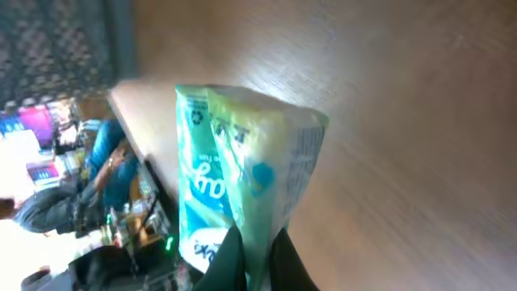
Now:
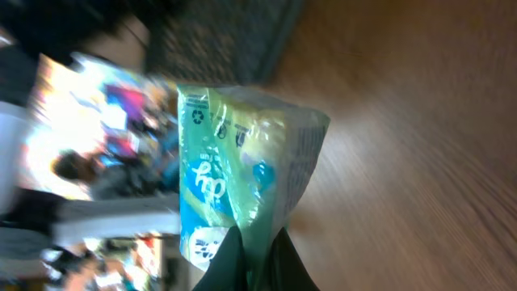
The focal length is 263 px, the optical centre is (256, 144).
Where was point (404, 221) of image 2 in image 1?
[327, 260]
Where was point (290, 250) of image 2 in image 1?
on the gripper
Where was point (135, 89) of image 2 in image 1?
hidden
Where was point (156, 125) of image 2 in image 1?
[76, 135]
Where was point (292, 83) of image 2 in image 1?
[157, 70]
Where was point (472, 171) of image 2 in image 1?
[397, 193]
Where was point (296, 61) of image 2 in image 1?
[150, 37]
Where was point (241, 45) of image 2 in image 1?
[65, 37]
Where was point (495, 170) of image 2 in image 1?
[430, 193]
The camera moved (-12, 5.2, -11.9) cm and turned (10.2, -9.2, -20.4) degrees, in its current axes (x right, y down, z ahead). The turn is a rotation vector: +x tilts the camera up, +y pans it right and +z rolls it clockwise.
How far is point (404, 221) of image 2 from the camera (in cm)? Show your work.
Same point in image 1: (327, 260)
Lens distortion: small
With the camera's turn undone = (327, 260) rotated by (-10.2, 9.2, 20.4) degrees = (322, 358)
Parallax in y = 358 - 221 = 137 px
Pixels from centre = 358 - 144 = 214 px
Depth = (focal length * move down - pixels from centre * move ahead) / parallax = (263 * 5.2 - 214 * (-11.9)) / 137 = (1367.6 - (-2546.6)) / 137 = 3914.2 / 137 = 28.6 cm
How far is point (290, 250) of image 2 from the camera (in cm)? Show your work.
Same point in image 1: it moves with the camera, so can't triangulate
Depth: about 7.4 cm
